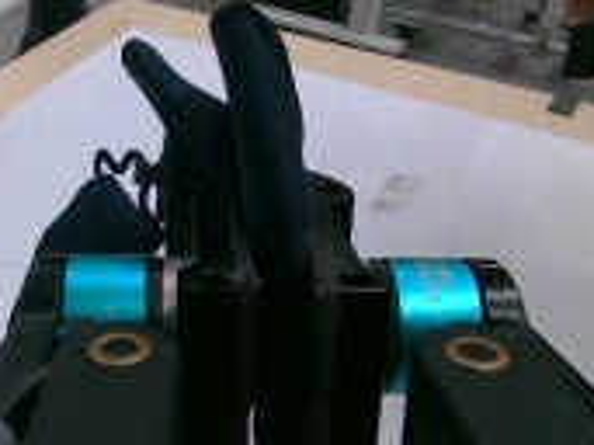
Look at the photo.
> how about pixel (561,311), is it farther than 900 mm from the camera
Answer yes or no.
No
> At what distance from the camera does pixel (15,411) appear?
67 mm
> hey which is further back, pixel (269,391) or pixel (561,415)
Pixel (269,391)
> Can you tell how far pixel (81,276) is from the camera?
84 mm
